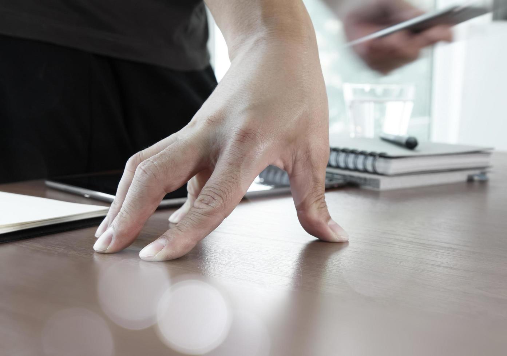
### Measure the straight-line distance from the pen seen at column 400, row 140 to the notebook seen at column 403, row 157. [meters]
0.058

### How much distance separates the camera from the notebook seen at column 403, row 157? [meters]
0.676

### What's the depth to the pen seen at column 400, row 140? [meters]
0.730

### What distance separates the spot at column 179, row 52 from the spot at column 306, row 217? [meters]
0.391

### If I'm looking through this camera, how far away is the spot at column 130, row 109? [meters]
0.813

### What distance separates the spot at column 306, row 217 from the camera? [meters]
0.479

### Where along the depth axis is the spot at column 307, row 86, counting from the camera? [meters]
0.497

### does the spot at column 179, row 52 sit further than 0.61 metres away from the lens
Yes.

